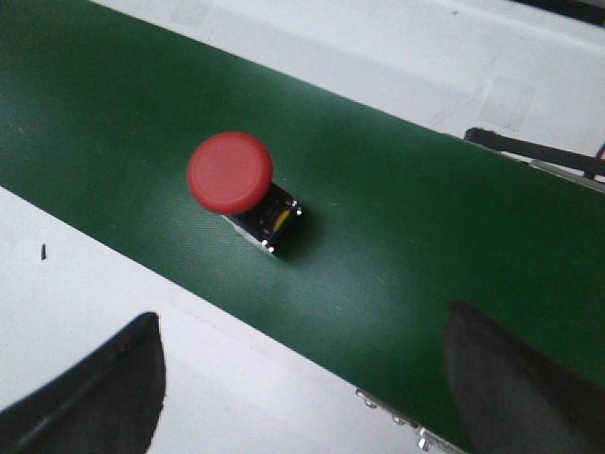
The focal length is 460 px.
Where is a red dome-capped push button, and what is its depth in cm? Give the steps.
Position in the image: (230, 169)
Endpoints: (187, 173), (271, 173)
Apparent size = 271 − 187 = 84 px
Actual size ≈ 3.4 cm
Distance from the camera = focal length × actual size / apparent size = 460 × 3.4 / 84 = 18.6 cm
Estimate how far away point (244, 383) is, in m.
0.311
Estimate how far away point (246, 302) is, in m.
0.256
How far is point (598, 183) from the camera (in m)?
0.249
